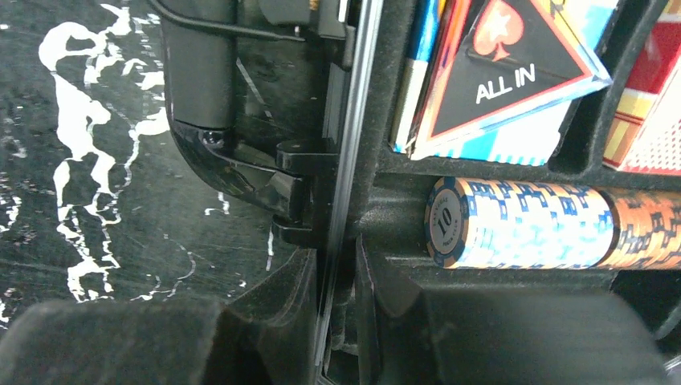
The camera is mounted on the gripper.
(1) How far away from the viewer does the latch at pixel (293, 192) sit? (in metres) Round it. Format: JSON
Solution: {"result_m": 0.13}
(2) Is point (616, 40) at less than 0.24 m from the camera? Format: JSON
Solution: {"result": true}
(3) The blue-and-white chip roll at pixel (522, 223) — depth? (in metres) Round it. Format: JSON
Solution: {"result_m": 0.14}
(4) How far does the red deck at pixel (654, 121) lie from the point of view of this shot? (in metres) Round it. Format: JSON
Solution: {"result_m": 0.14}
